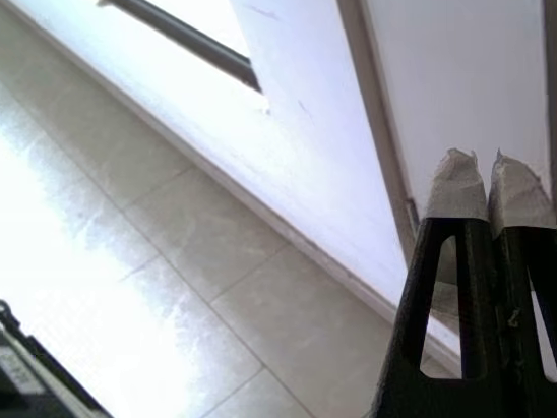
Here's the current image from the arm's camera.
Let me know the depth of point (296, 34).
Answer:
Maybe 3.9 feet.
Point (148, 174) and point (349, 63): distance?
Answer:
I'd say 5.0 feet.
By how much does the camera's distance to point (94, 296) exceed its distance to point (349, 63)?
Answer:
Depth difference is 3.4 feet.
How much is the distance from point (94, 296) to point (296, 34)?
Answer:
~4.0 feet
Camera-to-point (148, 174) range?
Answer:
Its depth is about 8.1 feet.
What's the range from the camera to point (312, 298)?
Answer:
The camera is 6.0 feet from point (312, 298).
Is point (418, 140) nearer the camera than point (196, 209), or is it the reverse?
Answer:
Point (418, 140), it seems.
